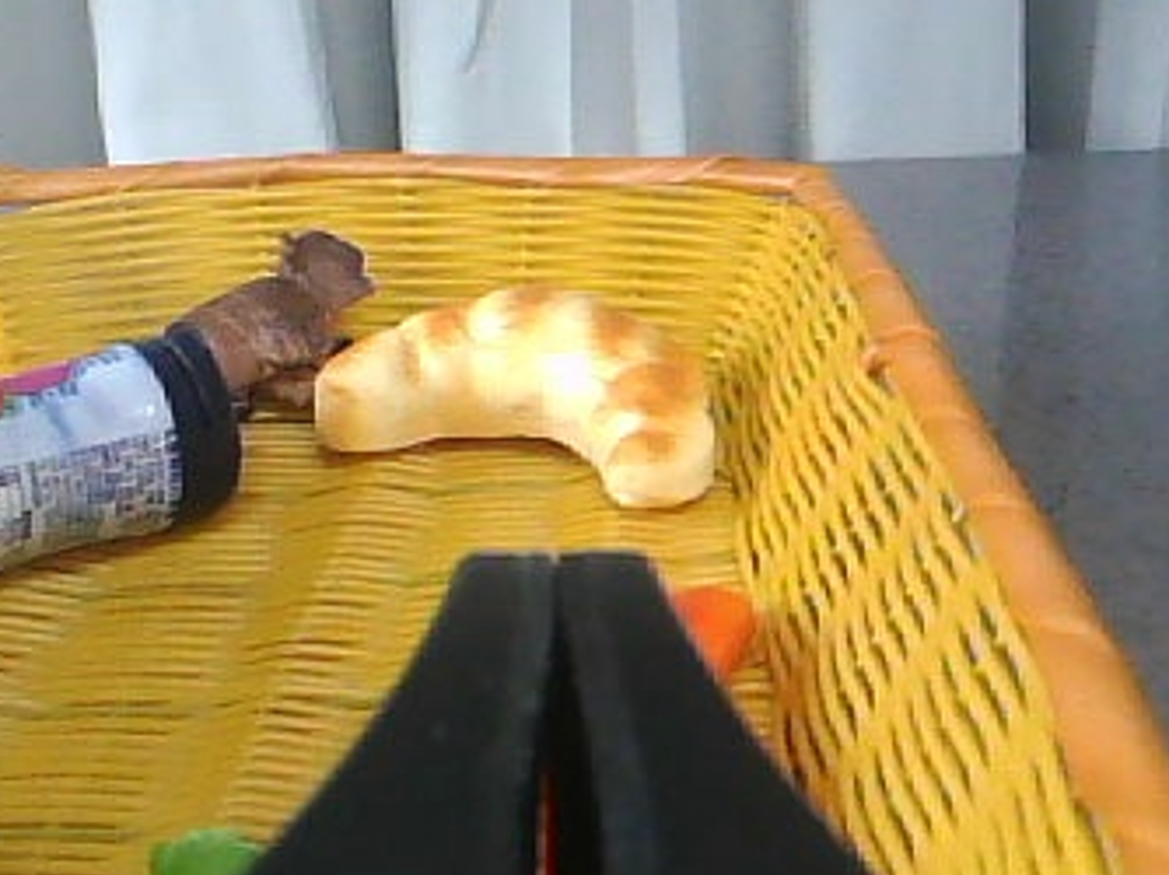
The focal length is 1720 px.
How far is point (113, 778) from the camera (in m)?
0.341
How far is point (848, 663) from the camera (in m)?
0.326
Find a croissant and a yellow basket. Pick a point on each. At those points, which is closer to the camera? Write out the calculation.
Croissant: at (568, 369), depth ≈ 46.1 cm
Yellow basket: at (148, 691), depth ≈ 36.8 cm
Depths: 36.8 < 46.1
Answer: yellow basket
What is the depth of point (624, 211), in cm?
54.1
